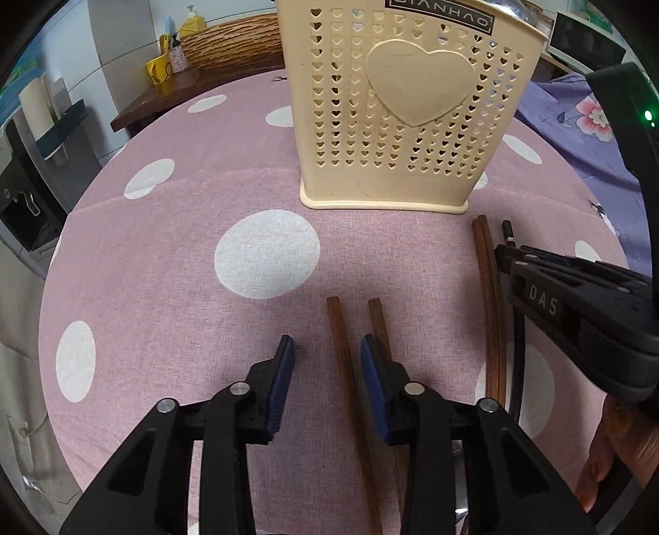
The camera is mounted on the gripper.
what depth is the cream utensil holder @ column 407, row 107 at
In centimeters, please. 10.4 cm
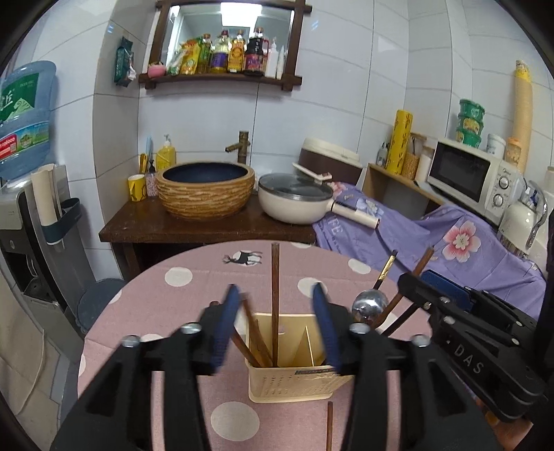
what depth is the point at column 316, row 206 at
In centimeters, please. 70.2 cm
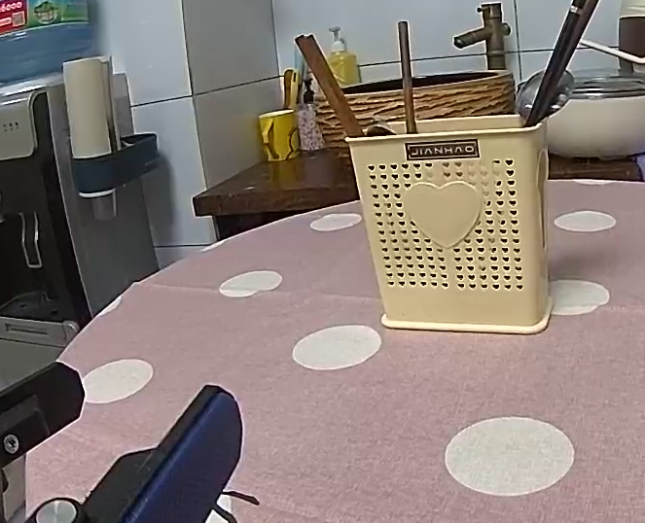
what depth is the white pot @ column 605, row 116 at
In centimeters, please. 82.2 cm
